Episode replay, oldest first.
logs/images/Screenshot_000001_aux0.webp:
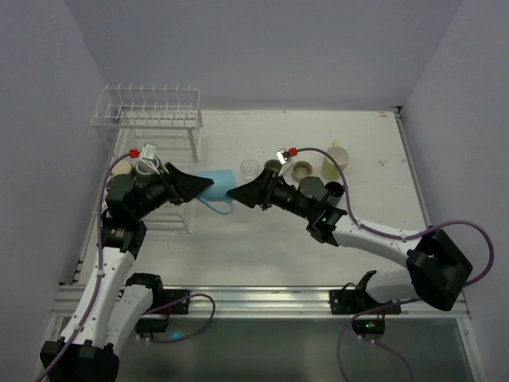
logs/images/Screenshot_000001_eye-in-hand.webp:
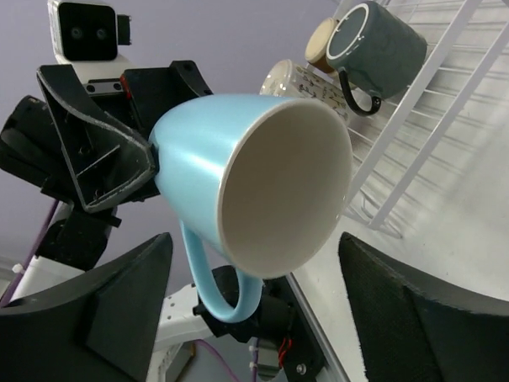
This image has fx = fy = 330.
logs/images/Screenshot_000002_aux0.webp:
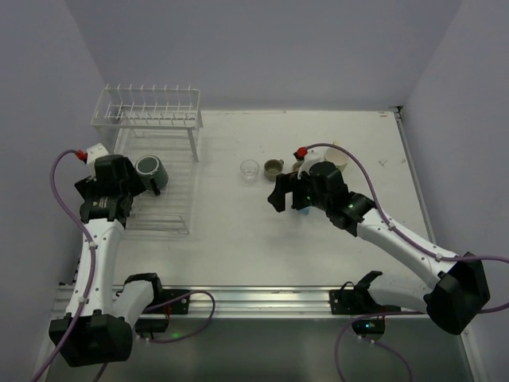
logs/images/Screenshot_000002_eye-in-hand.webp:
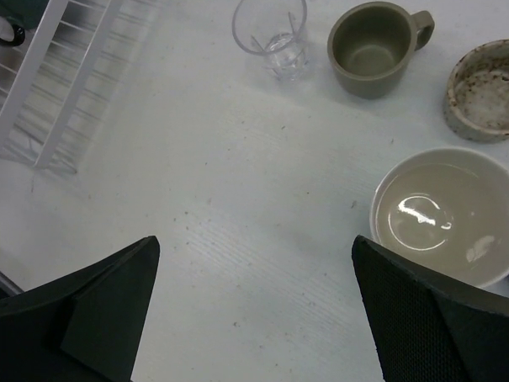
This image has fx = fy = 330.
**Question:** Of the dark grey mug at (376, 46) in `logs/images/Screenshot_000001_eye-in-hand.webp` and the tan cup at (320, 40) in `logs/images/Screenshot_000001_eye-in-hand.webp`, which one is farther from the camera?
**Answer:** tan cup

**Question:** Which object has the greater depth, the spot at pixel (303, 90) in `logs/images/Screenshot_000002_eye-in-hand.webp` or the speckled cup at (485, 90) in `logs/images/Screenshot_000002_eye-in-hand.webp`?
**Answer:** spot at pixel (303, 90) in `logs/images/Screenshot_000002_eye-in-hand.webp`

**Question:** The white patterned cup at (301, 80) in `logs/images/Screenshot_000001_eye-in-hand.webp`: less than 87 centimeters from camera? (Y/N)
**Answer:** Y.

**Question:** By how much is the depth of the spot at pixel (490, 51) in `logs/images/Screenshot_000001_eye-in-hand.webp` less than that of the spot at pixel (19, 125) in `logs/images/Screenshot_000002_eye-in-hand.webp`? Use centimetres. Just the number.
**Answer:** 13.7

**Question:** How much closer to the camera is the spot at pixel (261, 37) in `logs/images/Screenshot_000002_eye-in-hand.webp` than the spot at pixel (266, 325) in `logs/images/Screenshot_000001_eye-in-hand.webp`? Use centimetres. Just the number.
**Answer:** 13.1

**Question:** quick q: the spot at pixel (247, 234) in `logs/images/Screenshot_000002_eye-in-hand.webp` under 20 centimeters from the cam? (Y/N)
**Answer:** N.

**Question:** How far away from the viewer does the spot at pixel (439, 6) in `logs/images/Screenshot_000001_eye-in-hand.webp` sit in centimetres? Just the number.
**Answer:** 46.2

